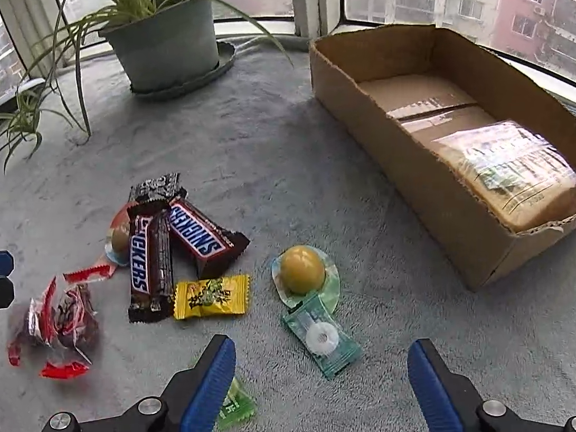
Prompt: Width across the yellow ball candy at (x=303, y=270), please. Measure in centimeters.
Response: 2.6cm

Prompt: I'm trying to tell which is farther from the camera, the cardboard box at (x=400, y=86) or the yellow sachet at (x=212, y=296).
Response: the cardboard box

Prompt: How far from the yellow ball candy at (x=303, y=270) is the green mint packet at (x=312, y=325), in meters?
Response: 0.032m

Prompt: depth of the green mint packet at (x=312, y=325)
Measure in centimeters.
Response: 17.8cm

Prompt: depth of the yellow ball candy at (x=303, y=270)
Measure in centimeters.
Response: 18.7cm

